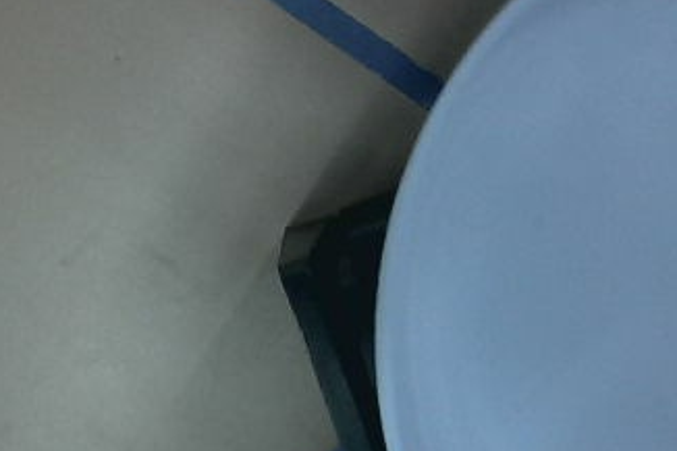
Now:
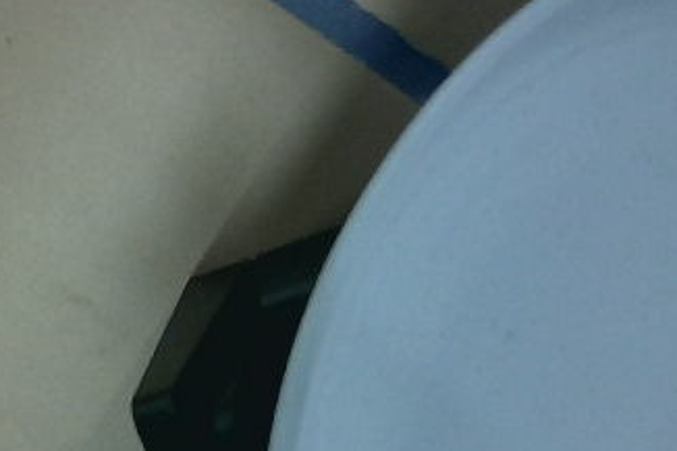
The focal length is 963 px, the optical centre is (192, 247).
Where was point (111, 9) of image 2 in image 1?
[195, 36]
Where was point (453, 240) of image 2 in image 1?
[451, 188]
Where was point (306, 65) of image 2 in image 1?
[339, 78]
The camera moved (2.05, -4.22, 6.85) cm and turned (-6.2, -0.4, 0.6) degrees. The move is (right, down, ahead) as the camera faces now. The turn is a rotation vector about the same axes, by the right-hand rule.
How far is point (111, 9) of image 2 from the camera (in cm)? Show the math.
In image 1: (195, 36)
Lens distortion: small
With the camera's turn undone = (195, 36) rotated by (6.2, 0.4, -0.6) degrees = (199, -76)
Parallax in x = 199 - 111 = 88 px
Pixels from centre = 199 - 192 = 7 px
Depth = (focal length * move right - pixels from centre * move ahead) / parallax = (963 * 2.05 - 7 * 6.85) / 88 = (1974.15 - 47.95) / 88 = 1926.2 / 88 = 21.9 cm
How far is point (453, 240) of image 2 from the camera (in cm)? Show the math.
In image 1: (451, 188)
Lens distortion: small
With the camera's turn undone = (451, 188) rotated by (6.2, 0.4, -0.6) degrees = (460, 79)
Parallax in y = 79 - 240 = -161 px
Pixels from centre = 79 - 247 = -168 px
Depth = (focal length * move down - pixels from centre * move ahead) / parallax = (963 * (-4.22) - (-168) * 6.85) / (-161) = (-4063.86 - (-1150.8)) / (-161) = -2913.06 / (-161) = 18.1 cm
